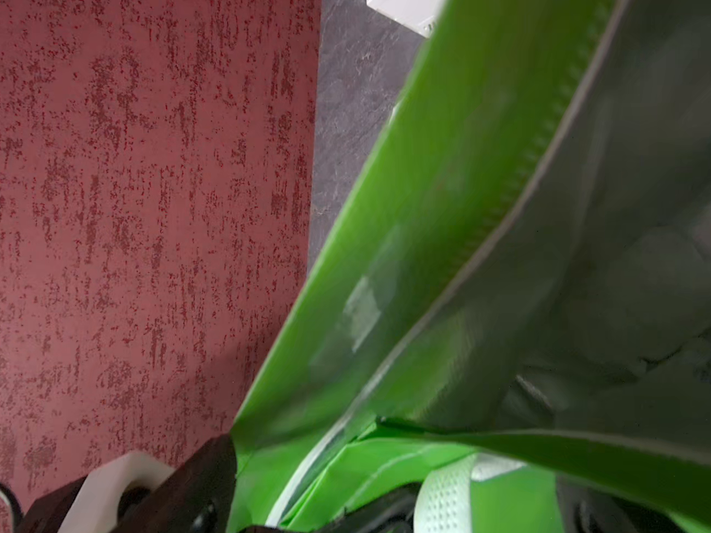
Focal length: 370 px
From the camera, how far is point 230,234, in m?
0.654

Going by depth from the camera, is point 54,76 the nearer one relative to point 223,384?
yep

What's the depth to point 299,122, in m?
0.702

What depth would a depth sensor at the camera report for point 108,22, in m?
0.536

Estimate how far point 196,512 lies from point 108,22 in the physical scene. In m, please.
0.660

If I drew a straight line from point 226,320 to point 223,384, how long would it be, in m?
0.105

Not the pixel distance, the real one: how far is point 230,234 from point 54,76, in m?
0.294

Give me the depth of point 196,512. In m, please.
0.085

